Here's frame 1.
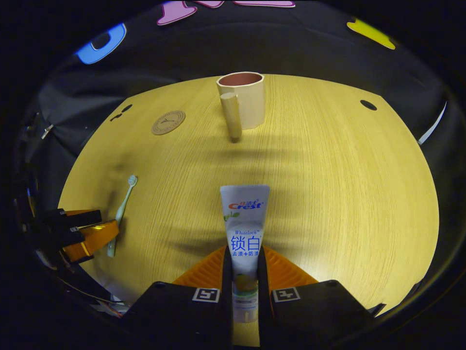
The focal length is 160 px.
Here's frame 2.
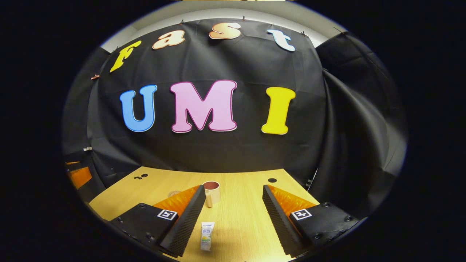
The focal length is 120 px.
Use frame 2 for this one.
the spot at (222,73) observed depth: 54.1 centimeters
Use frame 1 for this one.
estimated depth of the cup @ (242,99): 21.4 centimeters
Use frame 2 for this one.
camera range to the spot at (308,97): 59.5 centimeters
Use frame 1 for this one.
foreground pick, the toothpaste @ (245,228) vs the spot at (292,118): the toothpaste @ (245,228)
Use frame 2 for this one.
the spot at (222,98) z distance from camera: 57.4 centimeters
